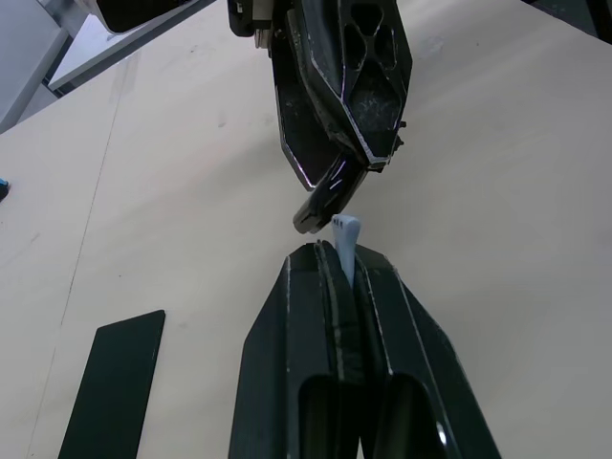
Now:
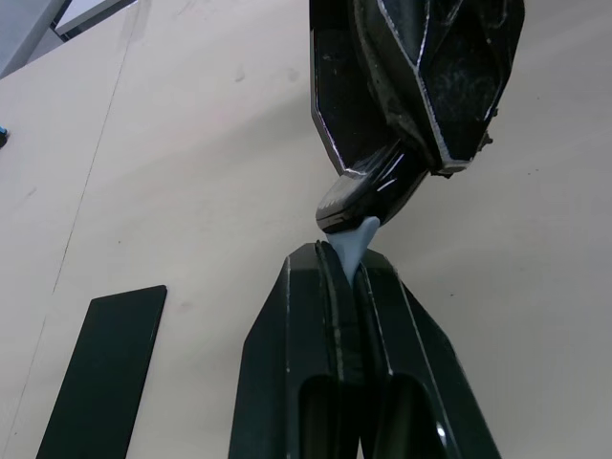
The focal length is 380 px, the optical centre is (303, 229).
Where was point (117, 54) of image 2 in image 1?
[108, 108]
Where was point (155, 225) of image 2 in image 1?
[152, 258]
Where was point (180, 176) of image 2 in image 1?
[172, 213]
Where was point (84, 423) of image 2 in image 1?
[96, 436]
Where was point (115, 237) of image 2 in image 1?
[116, 272]
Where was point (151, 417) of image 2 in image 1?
[157, 424]
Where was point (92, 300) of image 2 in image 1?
[98, 329]
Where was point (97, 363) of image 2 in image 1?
[105, 384]
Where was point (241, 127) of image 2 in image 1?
[225, 167]
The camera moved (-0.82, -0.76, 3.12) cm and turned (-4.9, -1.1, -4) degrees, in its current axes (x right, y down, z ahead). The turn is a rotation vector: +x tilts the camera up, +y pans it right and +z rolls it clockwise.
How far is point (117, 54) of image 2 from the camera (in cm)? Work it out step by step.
In image 1: (108, 108)
Lens distortion: small
Corrected for the turn = (108, 108) rotated by (4.9, 1.1, 4) degrees = (121, 59)
Shift in y = 59 - 54 = 5 px, too small to triangulate
Estimated depth ≈ 48.0 cm
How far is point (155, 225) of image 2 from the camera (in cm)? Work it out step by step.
In image 1: (152, 258)
Lens distortion: small
Corrected for the turn = (152, 258) rotated by (4.9, 1.1, 4) degrees = (160, 215)
Shift in y = 215 - 225 = -10 px
Pixels from centre = 215 - 229 = -14 px
Depth = (focal length · move down - pixels from centre · move ahead) / shift = (380 · (-0.76) - (-14) · 3.12) / (-10) = (-288.8 - (-43.68)) / (-10) = -245.12 / (-10) = 24.5 cm
